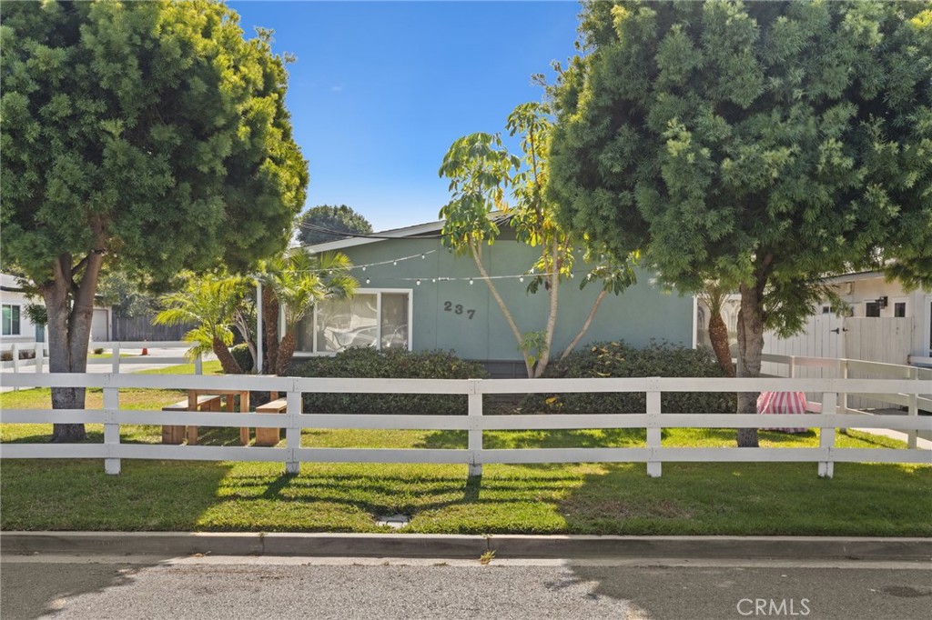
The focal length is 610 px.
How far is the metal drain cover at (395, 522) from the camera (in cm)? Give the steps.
Edges: (375, 521), (409, 521)
Actual span ≈ 29.6 cm
Span in pixels = 409 − 375 = 34 px
Depth = focal length × actual span ÷ span in pixels = 610 × 29.6 ÷ 34 = 531.1 cm
